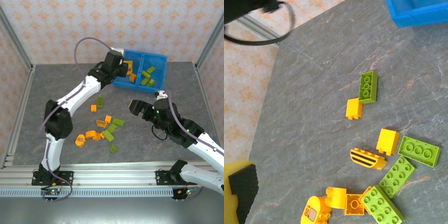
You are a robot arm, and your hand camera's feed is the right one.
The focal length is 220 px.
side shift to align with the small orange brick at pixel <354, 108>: 2 cm left
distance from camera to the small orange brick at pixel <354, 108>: 46 cm
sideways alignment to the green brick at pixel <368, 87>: 1 cm right
